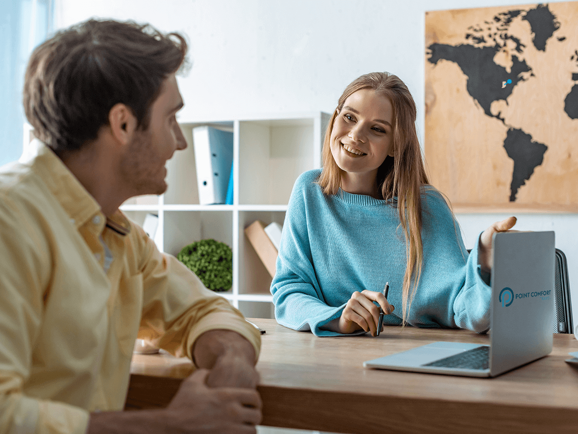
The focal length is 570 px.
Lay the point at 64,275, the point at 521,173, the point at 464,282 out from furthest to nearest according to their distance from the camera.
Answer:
the point at 521,173, the point at 464,282, the point at 64,275

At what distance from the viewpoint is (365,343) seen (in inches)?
48.1

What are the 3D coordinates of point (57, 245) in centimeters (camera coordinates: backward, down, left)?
(-72, 4, 29)

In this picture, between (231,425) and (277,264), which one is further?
(277,264)

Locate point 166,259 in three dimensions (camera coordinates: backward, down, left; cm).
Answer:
(-114, 8, 25)

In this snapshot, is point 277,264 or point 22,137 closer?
point 277,264

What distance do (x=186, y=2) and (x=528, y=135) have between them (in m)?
1.87

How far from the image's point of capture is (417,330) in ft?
4.53

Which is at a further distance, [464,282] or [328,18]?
[328,18]

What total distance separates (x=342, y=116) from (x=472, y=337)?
72 cm

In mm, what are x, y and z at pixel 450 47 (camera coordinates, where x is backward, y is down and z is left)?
(-2634, -782, -744)

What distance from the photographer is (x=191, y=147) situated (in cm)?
290

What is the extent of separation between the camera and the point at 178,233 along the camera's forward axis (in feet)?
9.44

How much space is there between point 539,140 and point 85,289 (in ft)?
7.45

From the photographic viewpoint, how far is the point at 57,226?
2.44ft

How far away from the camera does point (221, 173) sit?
275 centimetres

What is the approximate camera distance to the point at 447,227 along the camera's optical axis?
1.62 m

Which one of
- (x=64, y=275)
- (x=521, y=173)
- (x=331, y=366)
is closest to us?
(x=64, y=275)

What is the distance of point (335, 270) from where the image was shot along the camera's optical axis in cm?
162

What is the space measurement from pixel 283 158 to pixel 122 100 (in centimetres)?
207

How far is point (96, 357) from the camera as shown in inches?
31.1

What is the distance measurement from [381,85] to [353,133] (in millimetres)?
167

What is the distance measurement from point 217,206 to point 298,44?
915mm
